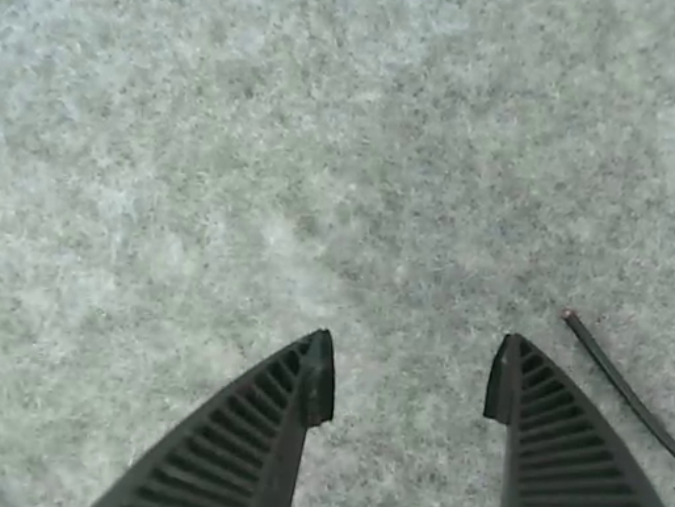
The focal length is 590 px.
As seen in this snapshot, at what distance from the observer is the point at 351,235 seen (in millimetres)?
170

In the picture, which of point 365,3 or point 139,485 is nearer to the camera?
point 139,485

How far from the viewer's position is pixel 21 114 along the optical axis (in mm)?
178

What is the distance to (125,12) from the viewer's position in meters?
0.18

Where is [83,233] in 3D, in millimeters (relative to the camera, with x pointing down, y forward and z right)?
(-6, 176, -72)

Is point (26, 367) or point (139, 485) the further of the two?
point (26, 367)

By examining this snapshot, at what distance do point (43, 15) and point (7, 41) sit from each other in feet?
0.04

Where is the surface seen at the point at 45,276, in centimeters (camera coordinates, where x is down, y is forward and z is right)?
(0.7, 17.6, -8.3)

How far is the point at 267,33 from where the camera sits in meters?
0.17

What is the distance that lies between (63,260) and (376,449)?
104 mm

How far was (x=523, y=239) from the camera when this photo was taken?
0.547 ft

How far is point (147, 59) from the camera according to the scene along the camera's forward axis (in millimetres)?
176

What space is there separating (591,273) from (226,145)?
11.1 cm

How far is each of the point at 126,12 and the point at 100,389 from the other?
0.11m

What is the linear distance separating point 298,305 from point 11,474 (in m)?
0.10

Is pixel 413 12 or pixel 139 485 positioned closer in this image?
pixel 139 485

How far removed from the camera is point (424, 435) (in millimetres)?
167

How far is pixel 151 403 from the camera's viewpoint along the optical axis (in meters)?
0.17

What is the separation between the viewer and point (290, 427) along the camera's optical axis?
10.5 cm

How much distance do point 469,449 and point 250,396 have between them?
8.3cm

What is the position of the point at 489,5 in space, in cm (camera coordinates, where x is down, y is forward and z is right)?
(-7.2, 16.9, 4.4)
